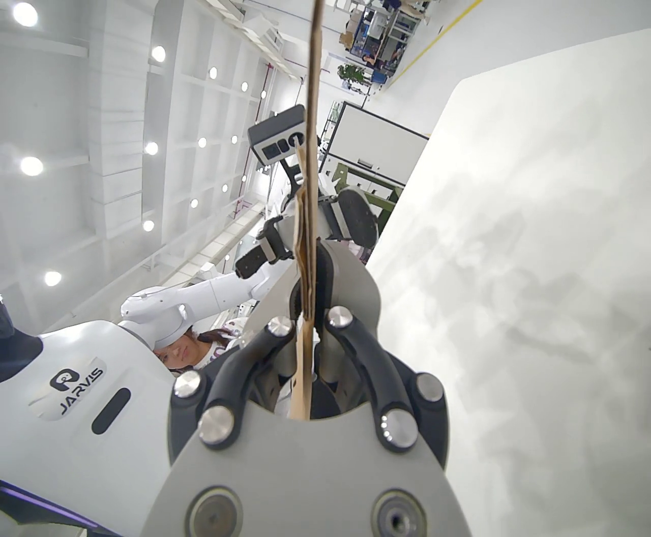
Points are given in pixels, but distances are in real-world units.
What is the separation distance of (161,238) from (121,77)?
2728 millimetres

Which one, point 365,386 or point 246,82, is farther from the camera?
point 246,82

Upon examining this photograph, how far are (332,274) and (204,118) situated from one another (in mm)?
5826

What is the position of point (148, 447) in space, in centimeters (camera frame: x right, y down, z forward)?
(-26.5, 29.9, 33.1)

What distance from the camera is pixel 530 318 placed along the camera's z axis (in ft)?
0.669

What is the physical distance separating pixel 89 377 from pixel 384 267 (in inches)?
22.43

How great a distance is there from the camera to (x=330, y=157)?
1568 millimetres

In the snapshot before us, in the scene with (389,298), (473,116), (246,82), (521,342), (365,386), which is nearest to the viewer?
(365,386)

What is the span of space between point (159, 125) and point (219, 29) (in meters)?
2.119

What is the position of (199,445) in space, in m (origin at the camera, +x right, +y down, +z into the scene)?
(-0.029, 0.046, 0.053)

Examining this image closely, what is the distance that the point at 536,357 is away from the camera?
18.7 centimetres

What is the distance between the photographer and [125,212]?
13.126ft

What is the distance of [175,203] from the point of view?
15.635ft

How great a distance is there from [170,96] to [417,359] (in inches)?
204.26

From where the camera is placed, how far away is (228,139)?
5.606m

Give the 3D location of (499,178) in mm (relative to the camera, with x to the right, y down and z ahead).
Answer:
(223, -93, 298)

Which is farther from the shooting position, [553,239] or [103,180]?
[103,180]

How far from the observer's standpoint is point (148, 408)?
360mm

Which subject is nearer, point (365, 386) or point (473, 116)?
point (365, 386)

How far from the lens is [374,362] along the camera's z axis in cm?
7.0

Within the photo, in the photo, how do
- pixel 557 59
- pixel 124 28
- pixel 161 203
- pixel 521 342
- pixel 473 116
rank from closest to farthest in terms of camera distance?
pixel 521 342 → pixel 557 59 → pixel 473 116 → pixel 124 28 → pixel 161 203

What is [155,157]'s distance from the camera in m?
4.171

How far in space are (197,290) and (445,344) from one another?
513mm
